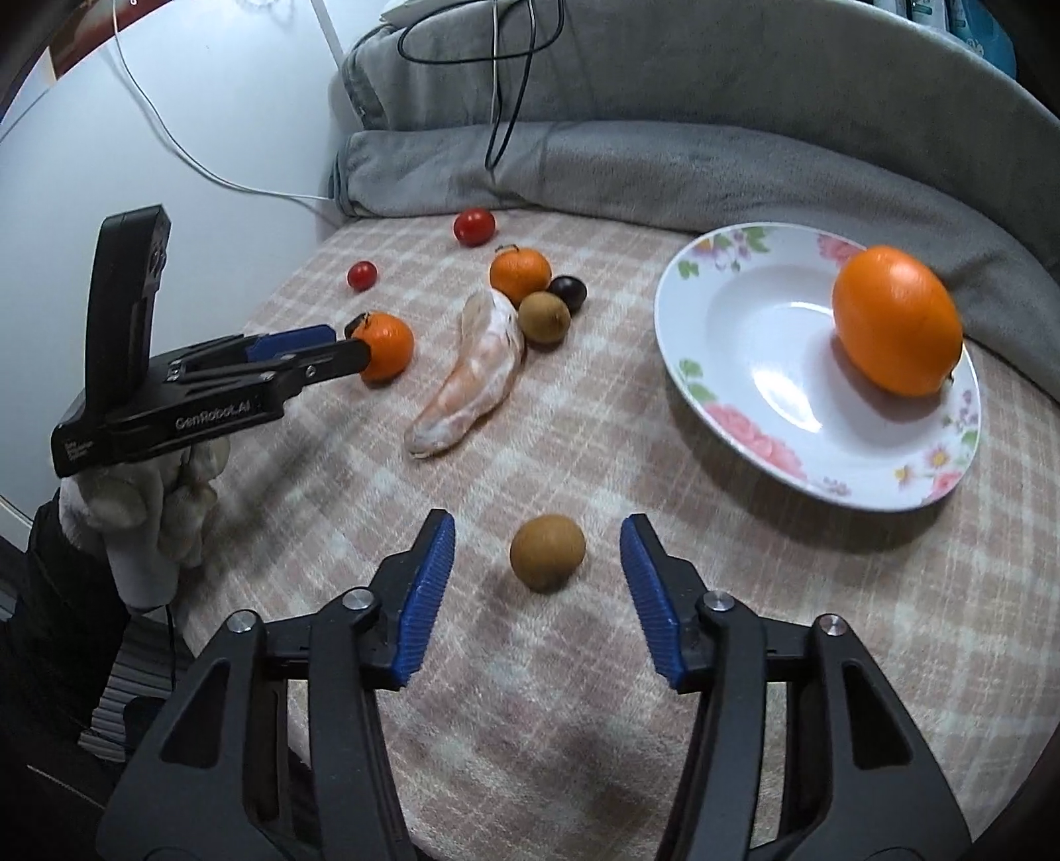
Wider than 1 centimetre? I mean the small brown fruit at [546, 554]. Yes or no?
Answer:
yes
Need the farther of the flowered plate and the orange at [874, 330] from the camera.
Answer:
flowered plate
